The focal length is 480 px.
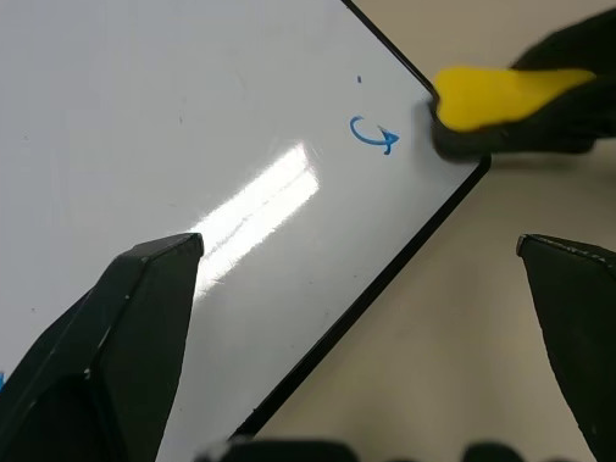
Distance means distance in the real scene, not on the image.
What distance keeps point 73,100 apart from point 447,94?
0.468 ft

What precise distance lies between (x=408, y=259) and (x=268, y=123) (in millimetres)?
73

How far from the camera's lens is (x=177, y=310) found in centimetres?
8.9

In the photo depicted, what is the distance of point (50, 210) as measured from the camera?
14.1cm

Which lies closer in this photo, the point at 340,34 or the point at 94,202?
the point at 94,202

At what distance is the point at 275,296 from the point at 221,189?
0.040m

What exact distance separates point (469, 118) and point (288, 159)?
0.078m

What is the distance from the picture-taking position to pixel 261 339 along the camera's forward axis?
148mm

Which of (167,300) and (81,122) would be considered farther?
(81,122)

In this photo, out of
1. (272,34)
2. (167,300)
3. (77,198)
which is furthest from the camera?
(272,34)

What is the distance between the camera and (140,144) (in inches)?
6.25

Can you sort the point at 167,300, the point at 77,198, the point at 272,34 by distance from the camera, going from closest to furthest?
1. the point at 167,300
2. the point at 77,198
3. the point at 272,34

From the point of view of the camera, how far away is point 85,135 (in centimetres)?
15.3

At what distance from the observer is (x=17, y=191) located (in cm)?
14.0

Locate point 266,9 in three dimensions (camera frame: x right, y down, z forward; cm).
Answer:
(-1.8, -9.6, 20.3)

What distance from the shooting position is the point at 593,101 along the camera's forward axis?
0.543 feet

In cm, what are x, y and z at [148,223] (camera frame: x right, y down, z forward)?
(-4.9, -0.2, 15.0)

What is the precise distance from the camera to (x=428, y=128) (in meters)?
0.213

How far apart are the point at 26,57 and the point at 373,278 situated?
0.138 m

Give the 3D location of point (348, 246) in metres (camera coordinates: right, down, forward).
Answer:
(0.015, 0.006, 0.173)

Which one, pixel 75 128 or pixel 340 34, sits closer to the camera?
pixel 75 128

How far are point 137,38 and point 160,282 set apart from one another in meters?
0.128

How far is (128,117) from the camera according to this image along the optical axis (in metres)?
0.161
